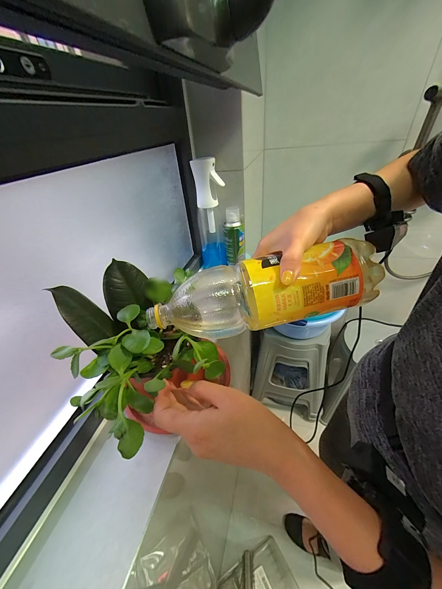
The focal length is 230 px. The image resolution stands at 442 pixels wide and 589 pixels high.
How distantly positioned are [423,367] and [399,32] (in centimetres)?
87.4

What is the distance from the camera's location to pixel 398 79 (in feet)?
2.070

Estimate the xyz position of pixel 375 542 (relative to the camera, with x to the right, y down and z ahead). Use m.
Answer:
(0.111, 0.179, 0.162)

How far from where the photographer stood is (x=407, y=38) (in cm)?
59.0

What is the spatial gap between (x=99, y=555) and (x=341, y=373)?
1036 mm

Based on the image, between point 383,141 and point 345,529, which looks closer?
point 345,529

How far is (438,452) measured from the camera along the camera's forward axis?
21.7 cm

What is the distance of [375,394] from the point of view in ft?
1.102

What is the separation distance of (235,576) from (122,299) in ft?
3.658

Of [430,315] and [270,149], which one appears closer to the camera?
[430,315]

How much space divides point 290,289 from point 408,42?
0.854 meters

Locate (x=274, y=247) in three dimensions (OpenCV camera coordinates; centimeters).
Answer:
(6.6, -5.8, 27.8)

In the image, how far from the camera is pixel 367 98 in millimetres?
671

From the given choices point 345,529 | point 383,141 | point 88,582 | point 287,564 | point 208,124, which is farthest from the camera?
point 287,564

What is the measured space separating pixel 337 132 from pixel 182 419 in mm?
934

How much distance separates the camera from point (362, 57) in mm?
630

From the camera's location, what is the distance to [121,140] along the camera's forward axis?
387mm

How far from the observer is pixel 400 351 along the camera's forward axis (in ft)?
0.995

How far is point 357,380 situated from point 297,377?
29.94 inches

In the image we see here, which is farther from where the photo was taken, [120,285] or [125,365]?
[120,285]

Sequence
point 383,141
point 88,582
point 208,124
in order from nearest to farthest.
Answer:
point 88,582
point 208,124
point 383,141

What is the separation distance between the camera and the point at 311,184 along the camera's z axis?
32.27 inches

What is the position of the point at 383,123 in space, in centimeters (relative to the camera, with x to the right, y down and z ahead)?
(49.2, -51.7, 68.1)
